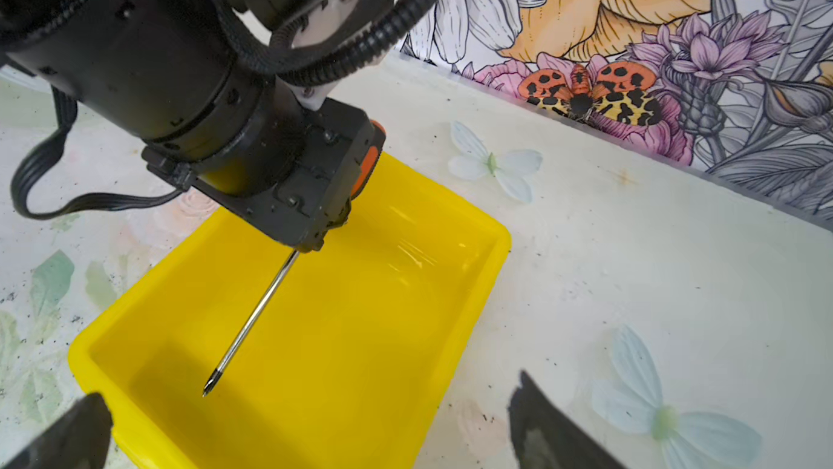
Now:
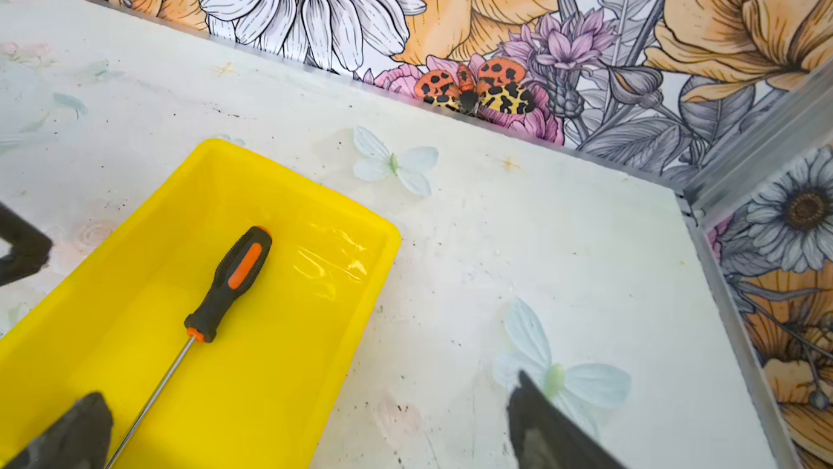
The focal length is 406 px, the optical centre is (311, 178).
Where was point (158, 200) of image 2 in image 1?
hidden
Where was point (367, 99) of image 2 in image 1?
[466, 94]
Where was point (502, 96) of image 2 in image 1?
[622, 104]
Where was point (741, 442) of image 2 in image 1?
out of view
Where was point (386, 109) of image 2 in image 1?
[487, 106]
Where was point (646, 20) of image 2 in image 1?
[829, 28]
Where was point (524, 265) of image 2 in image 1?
[635, 291]
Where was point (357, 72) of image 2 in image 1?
[456, 65]
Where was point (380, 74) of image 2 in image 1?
[482, 69]
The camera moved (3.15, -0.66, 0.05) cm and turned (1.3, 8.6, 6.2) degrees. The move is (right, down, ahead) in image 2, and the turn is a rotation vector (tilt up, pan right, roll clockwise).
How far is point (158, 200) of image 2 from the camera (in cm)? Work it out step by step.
Same point in image 1: hidden, so can't triangulate
Estimated depth ≈ 30.2 cm
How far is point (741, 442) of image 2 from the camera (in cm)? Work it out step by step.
Same point in image 1: out of view, so can't triangulate
Estimated depth ≈ 31.7 cm
